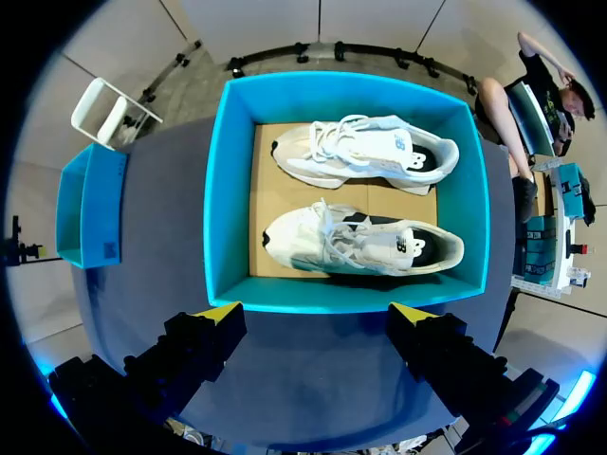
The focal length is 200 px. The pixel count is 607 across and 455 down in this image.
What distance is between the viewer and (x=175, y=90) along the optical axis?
1.097 meters

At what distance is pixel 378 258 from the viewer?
239mm

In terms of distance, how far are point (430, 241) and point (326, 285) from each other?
0.589ft

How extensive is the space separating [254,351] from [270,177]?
34.3 centimetres

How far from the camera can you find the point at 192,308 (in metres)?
0.342

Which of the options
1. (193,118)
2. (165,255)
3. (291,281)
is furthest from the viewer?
(193,118)

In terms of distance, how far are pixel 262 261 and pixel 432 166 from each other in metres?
0.339

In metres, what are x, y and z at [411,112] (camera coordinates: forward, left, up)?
(0.267, -0.161, 0.206)

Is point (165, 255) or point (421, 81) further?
point (421, 81)

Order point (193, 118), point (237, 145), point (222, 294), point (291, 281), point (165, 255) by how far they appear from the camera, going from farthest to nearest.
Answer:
point (193, 118) > point (165, 255) > point (291, 281) > point (237, 145) > point (222, 294)

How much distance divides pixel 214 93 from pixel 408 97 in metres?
1.536

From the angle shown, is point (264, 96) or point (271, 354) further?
point (271, 354)

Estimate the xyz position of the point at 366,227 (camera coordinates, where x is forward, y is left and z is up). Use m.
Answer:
(0.255, -0.065, 0.007)

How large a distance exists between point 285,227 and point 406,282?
0.662 feet

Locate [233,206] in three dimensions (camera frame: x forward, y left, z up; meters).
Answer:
(0.266, 0.118, 0.039)

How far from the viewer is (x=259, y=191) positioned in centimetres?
33.4

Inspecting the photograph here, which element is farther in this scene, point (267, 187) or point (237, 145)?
point (267, 187)

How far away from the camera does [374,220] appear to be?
26.8 cm

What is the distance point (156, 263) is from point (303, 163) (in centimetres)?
38.5

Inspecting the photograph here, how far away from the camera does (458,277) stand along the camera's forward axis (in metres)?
0.267

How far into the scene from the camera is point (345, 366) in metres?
0.346

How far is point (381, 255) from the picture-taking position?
0.783 feet

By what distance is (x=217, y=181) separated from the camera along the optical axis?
0.703ft
